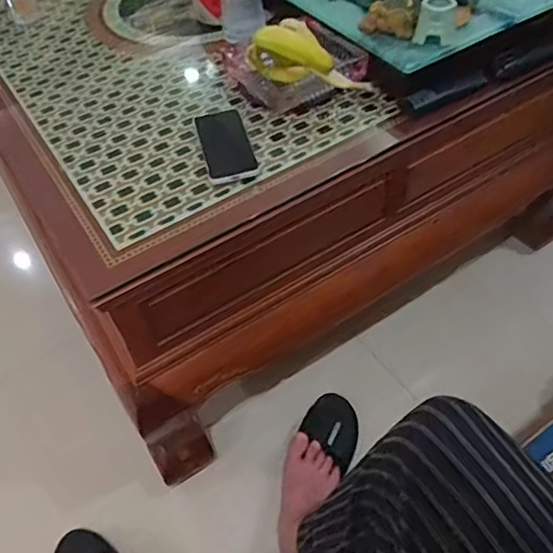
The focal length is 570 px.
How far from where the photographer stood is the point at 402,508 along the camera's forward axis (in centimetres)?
50.8

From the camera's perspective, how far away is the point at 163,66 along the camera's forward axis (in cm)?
100.2

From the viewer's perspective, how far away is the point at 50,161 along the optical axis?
0.853 m

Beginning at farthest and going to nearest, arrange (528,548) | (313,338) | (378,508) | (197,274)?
(313,338) → (197,274) → (378,508) → (528,548)

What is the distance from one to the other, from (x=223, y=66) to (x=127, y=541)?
823mm

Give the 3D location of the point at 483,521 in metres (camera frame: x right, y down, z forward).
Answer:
(0.165, 0.196, 0.452)

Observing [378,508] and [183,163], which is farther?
[183,163]

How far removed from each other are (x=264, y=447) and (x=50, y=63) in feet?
2.617

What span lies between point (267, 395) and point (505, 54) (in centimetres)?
72.5

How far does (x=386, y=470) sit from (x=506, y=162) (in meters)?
0.740

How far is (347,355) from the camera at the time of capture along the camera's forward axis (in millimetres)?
1178

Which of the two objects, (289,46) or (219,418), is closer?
(289,46)

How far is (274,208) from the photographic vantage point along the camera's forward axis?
82.3cm

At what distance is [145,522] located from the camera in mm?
971

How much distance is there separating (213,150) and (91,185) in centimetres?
18.2

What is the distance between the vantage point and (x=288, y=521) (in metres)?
0.933

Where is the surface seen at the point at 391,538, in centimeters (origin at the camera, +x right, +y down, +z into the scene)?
(10.5, 24.0, 52.0)

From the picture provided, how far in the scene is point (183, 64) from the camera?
1.001 meters

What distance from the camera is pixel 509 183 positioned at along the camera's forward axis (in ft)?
3.612

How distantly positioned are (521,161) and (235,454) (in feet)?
2.523

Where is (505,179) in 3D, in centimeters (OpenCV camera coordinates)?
(44.2, -18.8, 109.5)

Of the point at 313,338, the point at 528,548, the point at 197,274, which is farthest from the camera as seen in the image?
the point at 313,338
